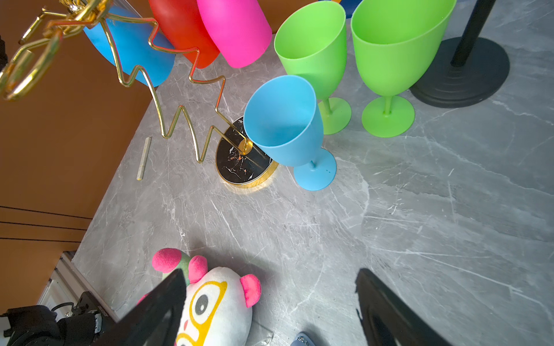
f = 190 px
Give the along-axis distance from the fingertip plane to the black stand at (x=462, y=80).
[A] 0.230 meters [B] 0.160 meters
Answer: [A]
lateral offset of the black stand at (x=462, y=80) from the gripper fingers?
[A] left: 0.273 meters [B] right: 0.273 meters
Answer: [B]
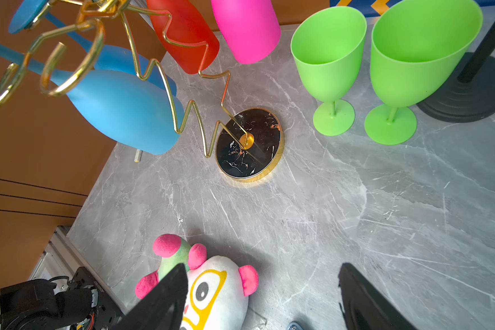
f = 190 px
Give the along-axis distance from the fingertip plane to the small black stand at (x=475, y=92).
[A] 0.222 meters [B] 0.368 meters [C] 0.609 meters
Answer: [A]
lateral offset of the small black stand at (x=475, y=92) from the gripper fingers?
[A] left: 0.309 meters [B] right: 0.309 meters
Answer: [B]
